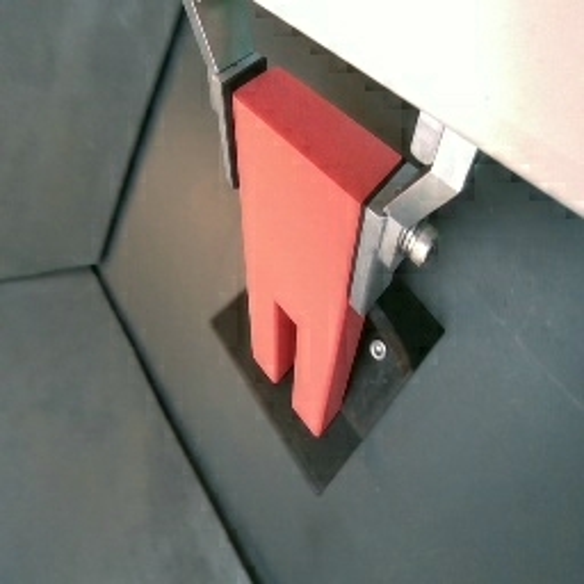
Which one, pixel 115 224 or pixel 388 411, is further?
pixel 115 224

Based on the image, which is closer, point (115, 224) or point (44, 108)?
point (44, 108)

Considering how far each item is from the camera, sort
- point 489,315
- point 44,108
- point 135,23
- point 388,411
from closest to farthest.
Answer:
point 489,315, point 388,411, point 135,23, point 44,108

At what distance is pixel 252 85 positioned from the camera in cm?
13.9

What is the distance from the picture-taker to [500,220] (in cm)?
19.3

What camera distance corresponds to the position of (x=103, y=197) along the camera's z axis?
366 mm

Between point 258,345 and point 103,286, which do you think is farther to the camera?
point 103,286

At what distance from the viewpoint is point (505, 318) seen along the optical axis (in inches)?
7.68

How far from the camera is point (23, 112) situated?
1.083 ft

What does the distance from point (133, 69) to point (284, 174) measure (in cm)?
25.7

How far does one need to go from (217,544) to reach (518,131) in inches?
12.74

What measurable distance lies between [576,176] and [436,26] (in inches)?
1.28

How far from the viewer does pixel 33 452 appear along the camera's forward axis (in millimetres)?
338

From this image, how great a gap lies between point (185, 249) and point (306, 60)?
16.2 cm

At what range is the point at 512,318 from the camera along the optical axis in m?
0.193

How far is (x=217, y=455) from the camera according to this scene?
32.5 cm

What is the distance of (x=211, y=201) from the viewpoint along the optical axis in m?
0.307

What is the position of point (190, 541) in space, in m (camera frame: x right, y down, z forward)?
(-0.083, 0.164, 0.310)

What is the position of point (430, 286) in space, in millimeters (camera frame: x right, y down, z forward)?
(88, -3, 215)

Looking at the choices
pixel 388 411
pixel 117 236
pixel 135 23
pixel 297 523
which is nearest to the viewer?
pixel 388 411

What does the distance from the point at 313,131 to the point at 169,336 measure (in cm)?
26.5

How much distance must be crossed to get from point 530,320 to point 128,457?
33.3cm

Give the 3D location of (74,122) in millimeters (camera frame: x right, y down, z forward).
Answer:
(-200, -121, 334)
